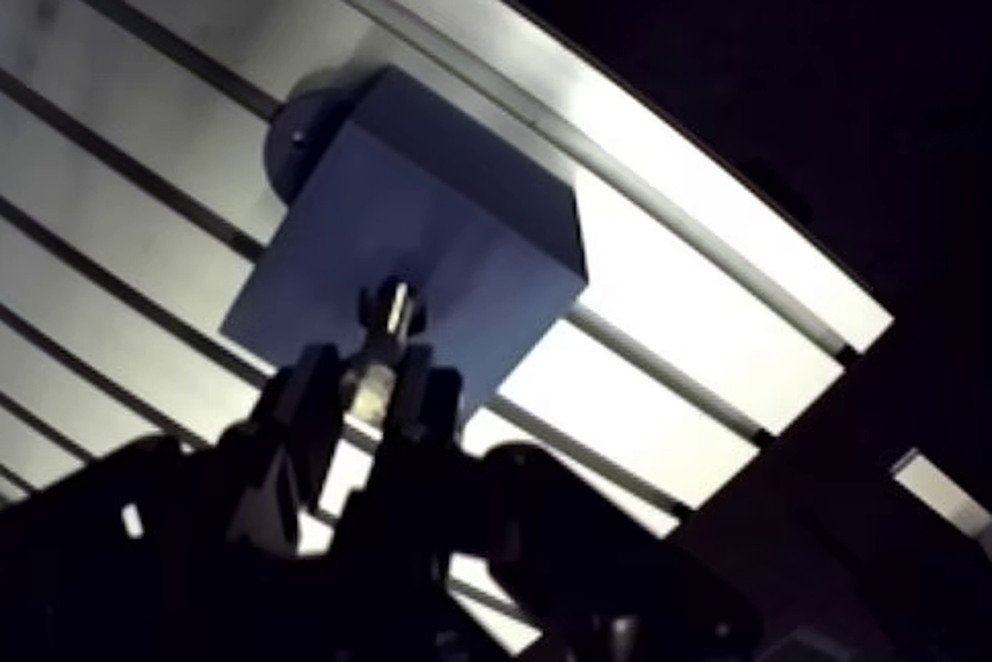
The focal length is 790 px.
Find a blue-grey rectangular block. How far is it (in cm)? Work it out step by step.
Pixel: (429, 208)
Edge pixels: (300, 194), (535, 343)
Apparent size = sqrt((535 - 300)**2 + (343 - 194)**2) = 278 px
Real size ~ 7.3 cm
Distance = focal length * real size / apparent size = 790 * 7.3 / 278 = 20.7 cm
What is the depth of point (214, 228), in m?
0.279
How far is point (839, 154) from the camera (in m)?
1.188
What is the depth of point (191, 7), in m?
0.234
